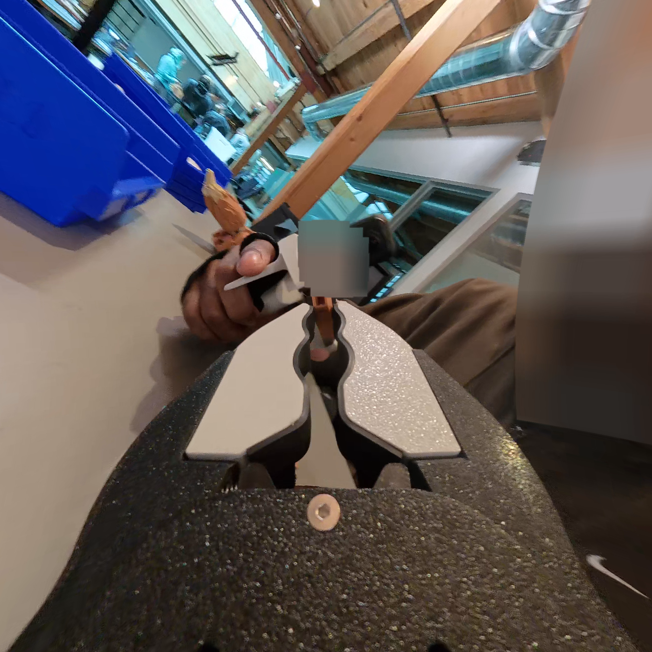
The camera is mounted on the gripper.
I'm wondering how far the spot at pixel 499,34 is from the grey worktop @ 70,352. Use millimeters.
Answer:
2728 mm
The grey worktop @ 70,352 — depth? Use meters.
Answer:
0.161 m
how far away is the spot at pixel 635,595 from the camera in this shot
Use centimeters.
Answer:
16.8 cm
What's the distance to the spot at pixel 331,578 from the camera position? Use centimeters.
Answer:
4.2 cm
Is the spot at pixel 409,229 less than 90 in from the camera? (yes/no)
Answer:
no
